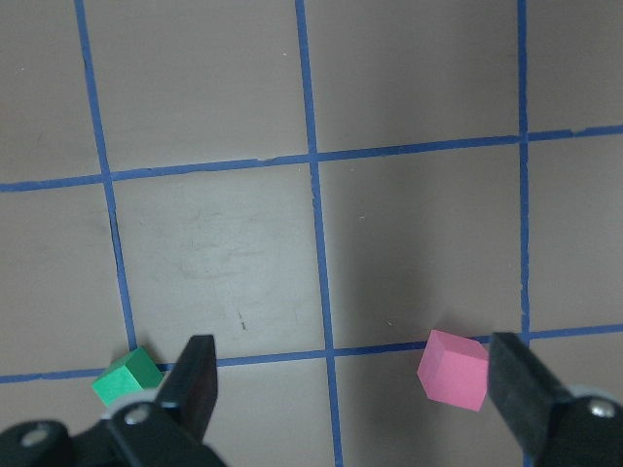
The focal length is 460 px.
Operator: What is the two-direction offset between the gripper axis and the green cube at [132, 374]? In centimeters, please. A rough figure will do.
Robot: left 23cm, then down 19cm
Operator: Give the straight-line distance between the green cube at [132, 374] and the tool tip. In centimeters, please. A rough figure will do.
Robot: 44cm
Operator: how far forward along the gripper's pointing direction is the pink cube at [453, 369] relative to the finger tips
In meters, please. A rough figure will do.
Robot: 0.31m
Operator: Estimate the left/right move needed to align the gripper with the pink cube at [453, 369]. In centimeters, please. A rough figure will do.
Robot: right 13cm
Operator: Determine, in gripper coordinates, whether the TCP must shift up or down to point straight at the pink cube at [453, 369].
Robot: down
